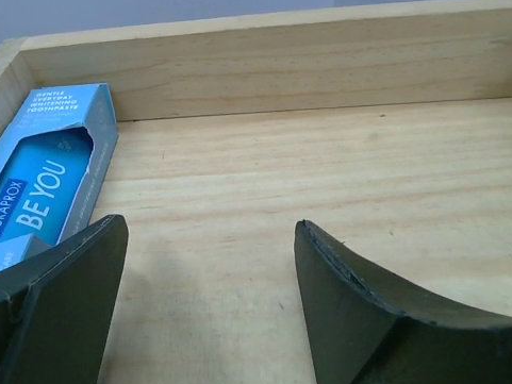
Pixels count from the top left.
**Question:** do the fingertips undershoot the light blue carton at (30, 197) when the gripper goes 27 mm forward? Reply YES or NO.
**Answer:** NO

**Question:** As seen in the frame, on which horizontal side of the light blue carton at (30, 197) are the fingertips?
**Answer:** right

